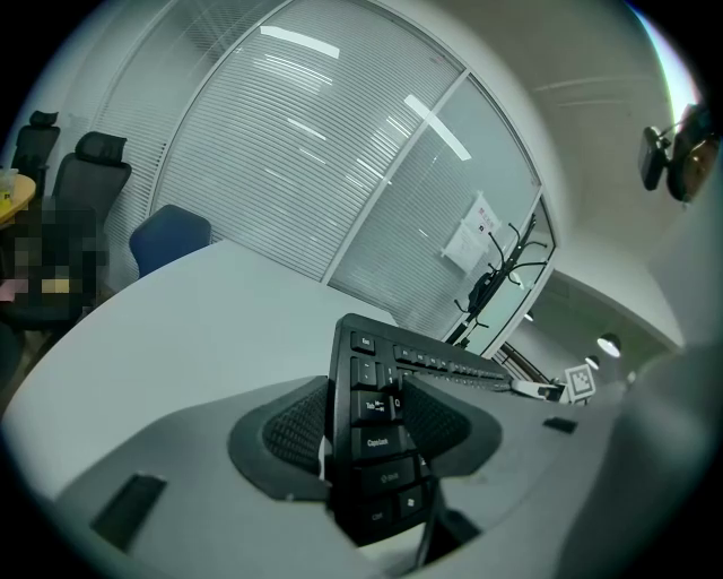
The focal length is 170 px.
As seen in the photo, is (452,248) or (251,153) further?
(452,248)

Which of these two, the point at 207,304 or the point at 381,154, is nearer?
the point at 207,304

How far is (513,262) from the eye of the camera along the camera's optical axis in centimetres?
78.5

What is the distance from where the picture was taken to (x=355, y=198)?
29.69 inches

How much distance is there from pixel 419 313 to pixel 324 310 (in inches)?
29.58

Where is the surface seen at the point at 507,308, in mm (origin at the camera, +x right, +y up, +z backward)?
(1535, -194, -1480)

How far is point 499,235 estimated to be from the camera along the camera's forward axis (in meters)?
1.014

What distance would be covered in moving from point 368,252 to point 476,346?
163.9 cm

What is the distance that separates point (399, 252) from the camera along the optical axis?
0.933 m

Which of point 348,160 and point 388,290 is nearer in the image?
point 348,160

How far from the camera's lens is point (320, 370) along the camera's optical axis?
0.386 metres

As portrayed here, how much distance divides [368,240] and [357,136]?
1.679 ft

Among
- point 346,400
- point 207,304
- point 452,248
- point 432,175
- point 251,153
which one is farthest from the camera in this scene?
point 452,248

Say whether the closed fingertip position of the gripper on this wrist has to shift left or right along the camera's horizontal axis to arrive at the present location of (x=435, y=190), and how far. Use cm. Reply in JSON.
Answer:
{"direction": "right", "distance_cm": 39.1}

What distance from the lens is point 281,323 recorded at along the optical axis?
45.0 centimetres

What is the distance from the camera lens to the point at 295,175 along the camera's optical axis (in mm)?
648

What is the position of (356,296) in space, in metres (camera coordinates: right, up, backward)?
(-0.038, -0.041, -0.992)

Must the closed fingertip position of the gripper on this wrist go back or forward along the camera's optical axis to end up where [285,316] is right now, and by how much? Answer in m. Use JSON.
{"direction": "forward", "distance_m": 0.378}

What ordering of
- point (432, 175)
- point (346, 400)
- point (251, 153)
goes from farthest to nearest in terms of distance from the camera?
point (432, 175)
point (251, 153)
point (346, 400)

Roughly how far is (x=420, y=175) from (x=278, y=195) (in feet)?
2.345

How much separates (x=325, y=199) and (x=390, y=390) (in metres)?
0.814

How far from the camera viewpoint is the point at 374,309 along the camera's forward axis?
97.2cm

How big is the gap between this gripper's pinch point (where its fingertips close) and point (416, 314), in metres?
1.113

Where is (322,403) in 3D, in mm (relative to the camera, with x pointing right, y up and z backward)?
(-26, -73, -97)

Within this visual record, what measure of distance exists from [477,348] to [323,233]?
6.396ft

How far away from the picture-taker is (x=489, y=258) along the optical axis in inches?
42.48

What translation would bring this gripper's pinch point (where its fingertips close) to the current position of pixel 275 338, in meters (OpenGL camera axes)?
(-0.228, -0.069, -0.280)
